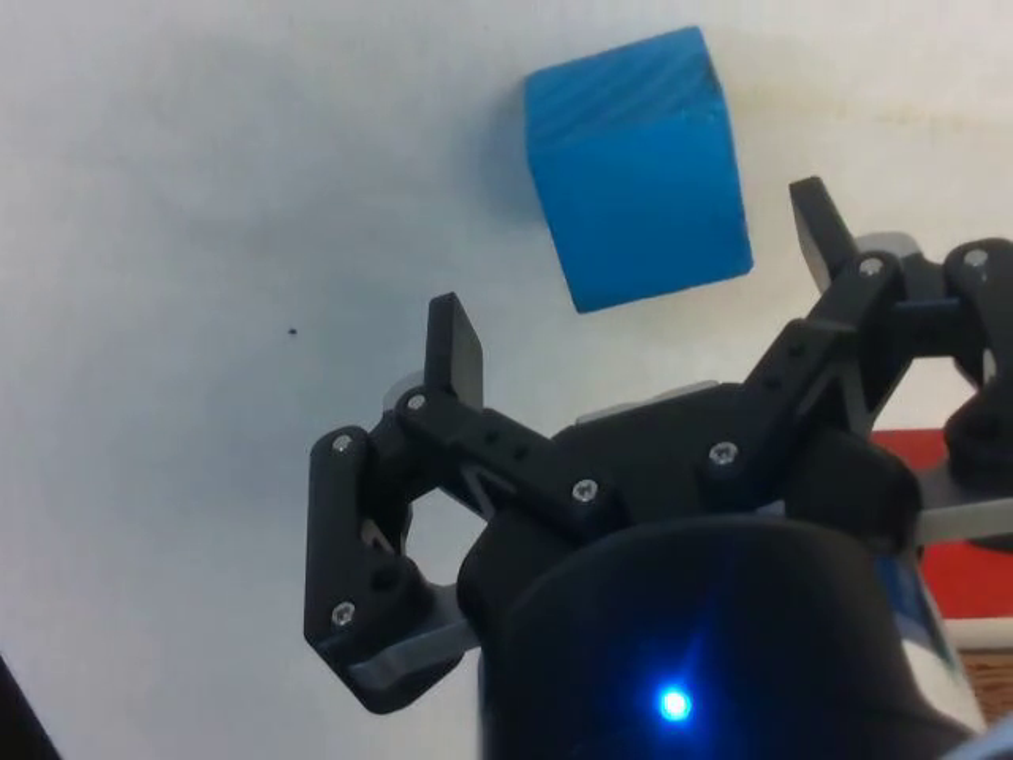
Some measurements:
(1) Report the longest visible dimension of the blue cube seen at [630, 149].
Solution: approx. 2.6 inches
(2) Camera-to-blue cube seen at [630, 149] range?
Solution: approx. 9.0 inches
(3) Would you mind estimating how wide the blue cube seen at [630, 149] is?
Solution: approx. 1.9 inches
